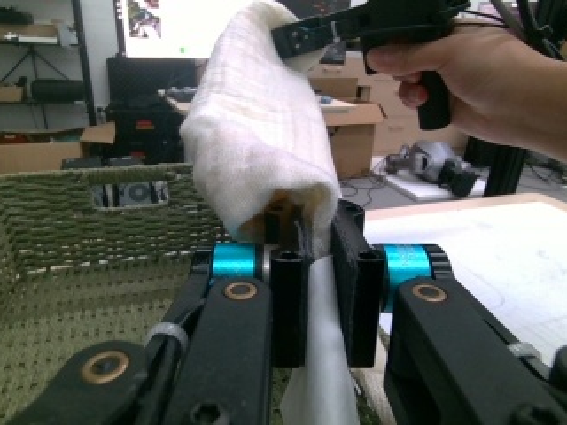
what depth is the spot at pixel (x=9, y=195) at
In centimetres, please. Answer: Approximately 37.5 cm.
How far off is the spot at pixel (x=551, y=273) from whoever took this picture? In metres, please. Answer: That's 0.490 m.
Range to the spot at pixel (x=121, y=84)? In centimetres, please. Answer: Roughly 271.3 cm.
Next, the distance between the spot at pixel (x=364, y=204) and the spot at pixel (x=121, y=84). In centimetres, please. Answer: I get 191.0 cm.
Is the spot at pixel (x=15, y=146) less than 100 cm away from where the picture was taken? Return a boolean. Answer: false
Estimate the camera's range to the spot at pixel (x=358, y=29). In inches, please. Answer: 10.6 in or so.
